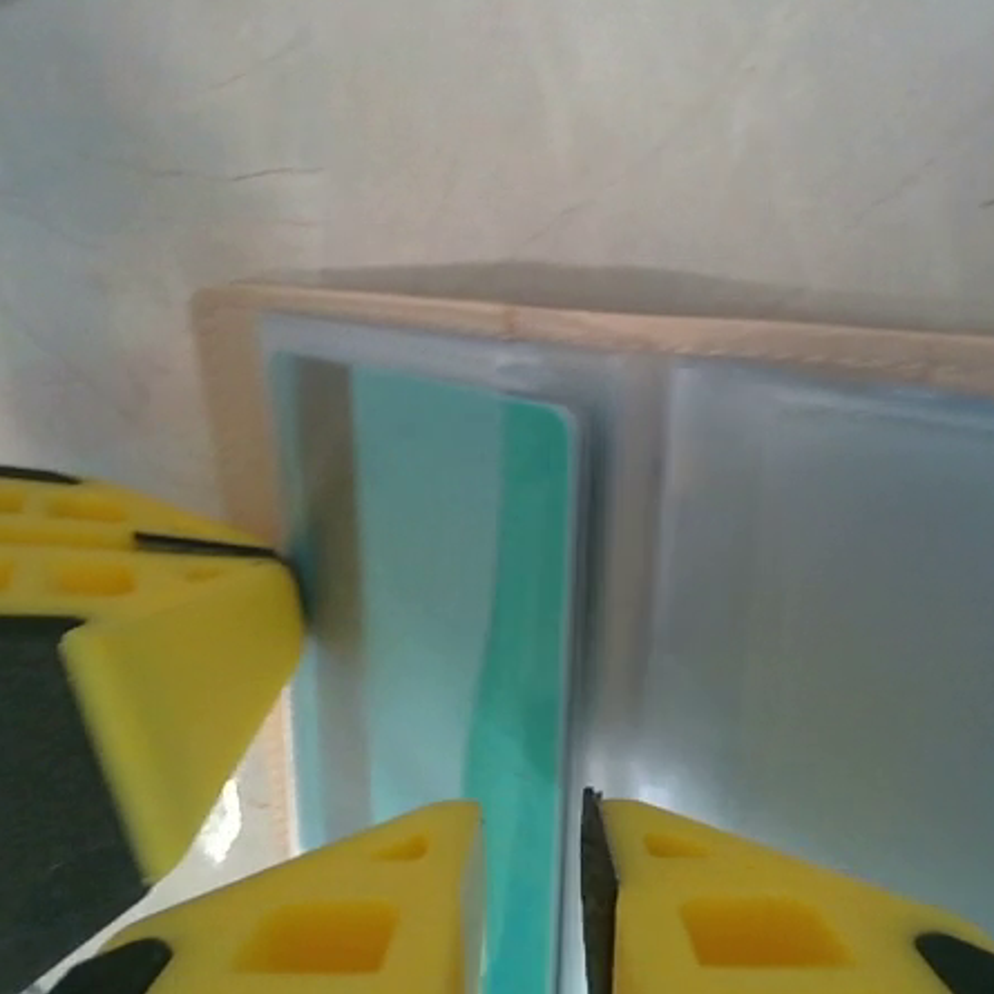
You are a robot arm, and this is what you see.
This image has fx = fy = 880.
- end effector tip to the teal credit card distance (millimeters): 45
